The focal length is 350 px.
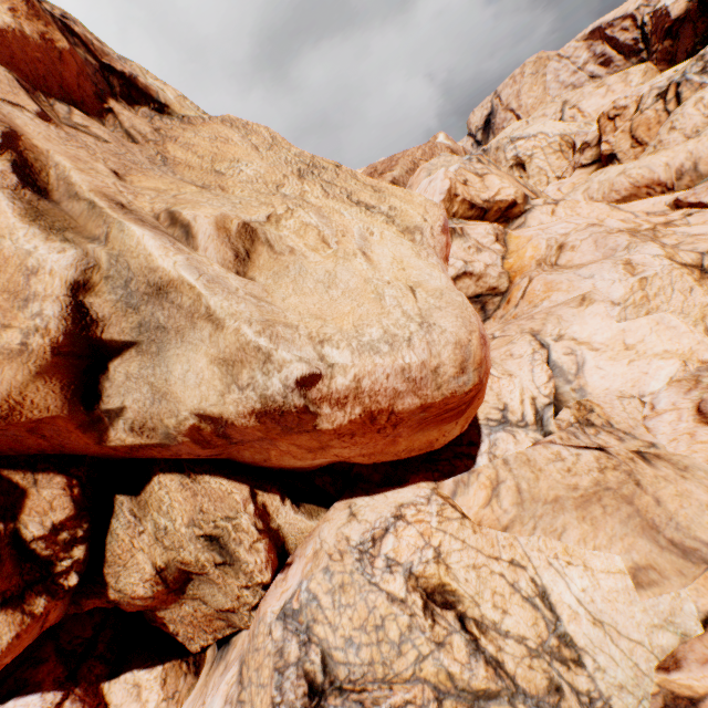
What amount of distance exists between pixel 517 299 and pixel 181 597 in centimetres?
1394

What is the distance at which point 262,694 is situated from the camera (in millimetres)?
6062

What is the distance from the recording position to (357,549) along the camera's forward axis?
6.81m

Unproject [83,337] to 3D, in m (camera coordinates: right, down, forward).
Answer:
(-4.20, -0.25, 5.50)

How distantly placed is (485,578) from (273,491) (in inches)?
193

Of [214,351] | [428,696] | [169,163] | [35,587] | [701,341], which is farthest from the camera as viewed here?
[169,163]

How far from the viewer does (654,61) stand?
62656 mm

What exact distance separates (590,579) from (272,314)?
784cm

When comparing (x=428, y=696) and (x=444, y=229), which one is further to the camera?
(x=444, y=229)

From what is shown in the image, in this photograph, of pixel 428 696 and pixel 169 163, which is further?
pixel 169 163

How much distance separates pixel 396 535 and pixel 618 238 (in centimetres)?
1188

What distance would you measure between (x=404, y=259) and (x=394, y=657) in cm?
723

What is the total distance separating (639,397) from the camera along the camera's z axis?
9.29 metres

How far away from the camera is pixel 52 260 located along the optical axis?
533 cm

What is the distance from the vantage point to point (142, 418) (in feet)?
20.3

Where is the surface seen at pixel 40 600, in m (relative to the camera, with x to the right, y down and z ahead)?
(-5.70, 4.47, 6.43)

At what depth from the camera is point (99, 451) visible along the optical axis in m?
6.85

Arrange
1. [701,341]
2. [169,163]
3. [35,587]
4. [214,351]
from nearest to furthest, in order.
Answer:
1. [214,351]
2. [35,587]
3. [701,341]
4. [169,163]

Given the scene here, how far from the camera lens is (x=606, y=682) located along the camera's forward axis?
6074 mm

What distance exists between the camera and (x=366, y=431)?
19.0 feet

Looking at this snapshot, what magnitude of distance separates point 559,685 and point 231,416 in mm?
6901

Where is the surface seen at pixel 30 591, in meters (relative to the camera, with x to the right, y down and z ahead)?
(-5.82, 4.27, 6.37)

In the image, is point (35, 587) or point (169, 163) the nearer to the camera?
point (35, 587)
